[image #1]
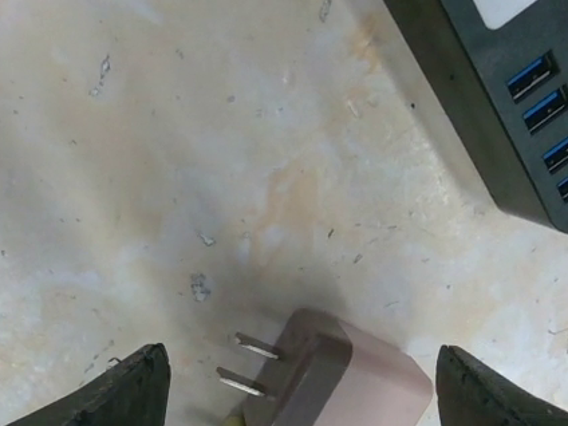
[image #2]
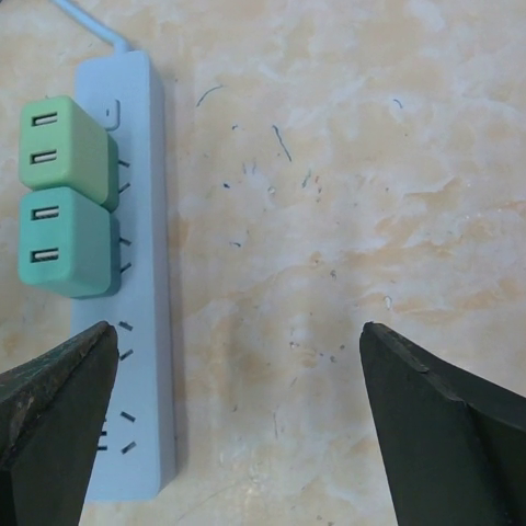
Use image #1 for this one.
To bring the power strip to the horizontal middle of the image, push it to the left.
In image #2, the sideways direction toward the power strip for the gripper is left.
